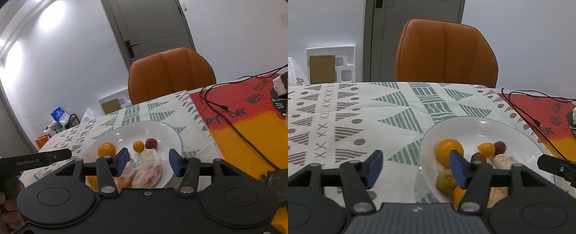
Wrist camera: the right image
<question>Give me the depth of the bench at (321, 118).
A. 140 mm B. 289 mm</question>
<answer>B.</answer>
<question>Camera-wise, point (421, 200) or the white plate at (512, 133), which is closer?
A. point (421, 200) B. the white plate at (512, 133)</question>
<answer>A.</answer>
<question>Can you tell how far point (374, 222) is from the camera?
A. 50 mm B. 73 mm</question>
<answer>A.</answer>
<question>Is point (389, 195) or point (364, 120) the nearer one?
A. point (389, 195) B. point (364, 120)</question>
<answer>A.</answer>
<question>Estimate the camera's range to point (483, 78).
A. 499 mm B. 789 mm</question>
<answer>B.</answer>
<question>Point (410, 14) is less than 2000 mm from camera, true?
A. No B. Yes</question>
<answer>B.</answer>
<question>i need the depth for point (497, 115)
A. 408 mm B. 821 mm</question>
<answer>A.</answer>
